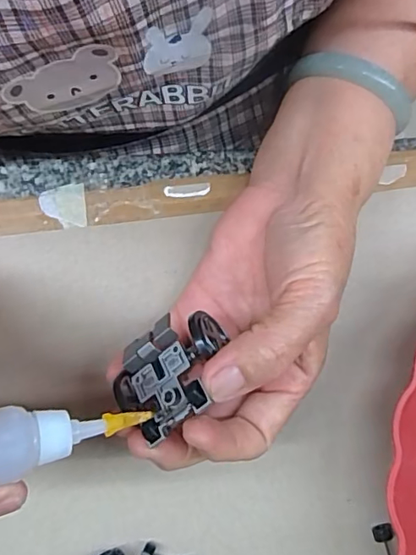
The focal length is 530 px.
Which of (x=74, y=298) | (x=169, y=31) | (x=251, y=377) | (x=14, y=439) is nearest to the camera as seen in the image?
(x=14, y=439)

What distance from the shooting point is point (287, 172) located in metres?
0.250

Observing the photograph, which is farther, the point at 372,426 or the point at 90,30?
the point at 372,426

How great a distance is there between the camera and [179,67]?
249mm

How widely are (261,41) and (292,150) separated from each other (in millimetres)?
52

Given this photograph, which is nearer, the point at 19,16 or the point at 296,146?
the point at 19,16

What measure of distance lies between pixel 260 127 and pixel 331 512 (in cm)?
22.8

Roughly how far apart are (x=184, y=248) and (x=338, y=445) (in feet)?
0.421

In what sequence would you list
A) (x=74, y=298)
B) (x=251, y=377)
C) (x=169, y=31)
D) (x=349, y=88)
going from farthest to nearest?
(x=74, y=298) > (x=349, y=88) > (x=169, y=31) > (x=251, y=377)

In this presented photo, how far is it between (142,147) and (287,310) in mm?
179

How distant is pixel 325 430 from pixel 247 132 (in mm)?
187

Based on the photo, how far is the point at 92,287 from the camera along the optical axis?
28.6cm

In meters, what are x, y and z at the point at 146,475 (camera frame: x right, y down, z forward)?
(-0.030, 0.099, 0.272)

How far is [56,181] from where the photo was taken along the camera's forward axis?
0.988 feet

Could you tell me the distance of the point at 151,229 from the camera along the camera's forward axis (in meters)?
0.288

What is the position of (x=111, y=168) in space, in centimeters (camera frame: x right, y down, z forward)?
(-5.5, -6.2, 29.9)

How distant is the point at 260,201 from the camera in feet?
0.803

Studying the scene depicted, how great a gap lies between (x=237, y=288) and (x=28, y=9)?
14.4 centimetres

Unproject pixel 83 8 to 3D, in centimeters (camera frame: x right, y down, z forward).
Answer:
(-4.6, -9.9, 19.1)

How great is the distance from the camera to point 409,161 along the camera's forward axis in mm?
281

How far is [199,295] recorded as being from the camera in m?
0.261

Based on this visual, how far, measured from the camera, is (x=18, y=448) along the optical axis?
0.562ft

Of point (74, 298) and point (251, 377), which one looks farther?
point (74, 298)
